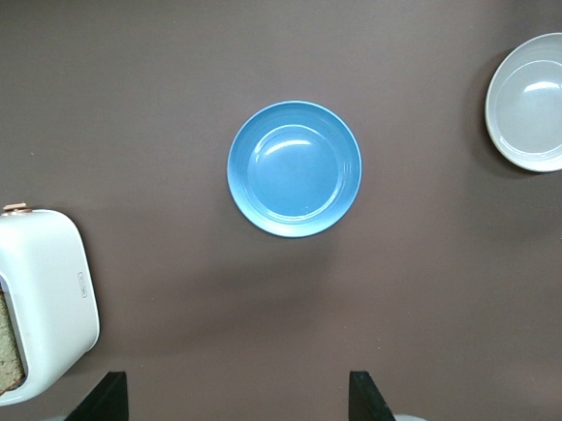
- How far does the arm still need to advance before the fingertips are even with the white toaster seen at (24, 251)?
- 274 mm
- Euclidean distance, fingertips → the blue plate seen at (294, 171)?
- 444 mm
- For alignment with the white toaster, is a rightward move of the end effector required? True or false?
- false
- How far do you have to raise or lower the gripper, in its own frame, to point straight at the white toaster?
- 21 mm up
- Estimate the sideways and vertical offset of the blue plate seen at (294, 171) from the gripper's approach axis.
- 55 mm right / 125 mm up
